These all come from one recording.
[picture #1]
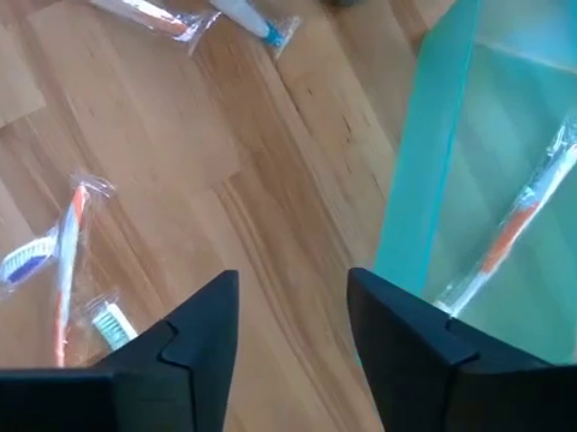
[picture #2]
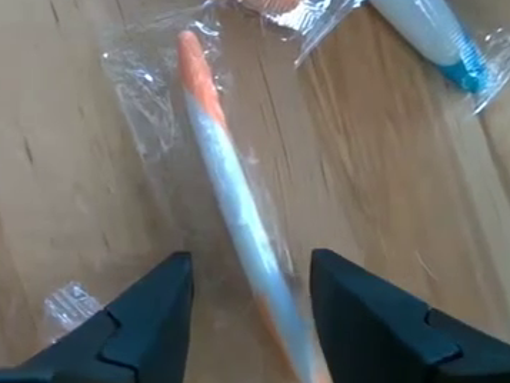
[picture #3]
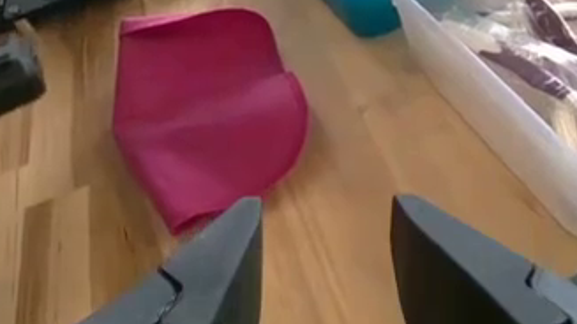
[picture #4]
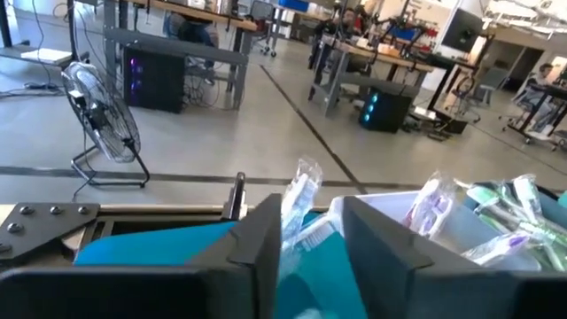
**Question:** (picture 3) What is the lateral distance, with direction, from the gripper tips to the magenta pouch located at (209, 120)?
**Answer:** Probably 55 millimetres to the left.

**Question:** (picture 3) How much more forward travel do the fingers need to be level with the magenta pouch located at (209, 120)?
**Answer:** 227 millimetres ahead.

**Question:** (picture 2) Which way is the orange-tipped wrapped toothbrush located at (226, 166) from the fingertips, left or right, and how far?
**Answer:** 8 millimetres to the left to line up with the orange-tipped wrapped toothbrush located at (226, 166).

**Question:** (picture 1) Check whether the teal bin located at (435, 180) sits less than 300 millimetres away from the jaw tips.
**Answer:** Yes

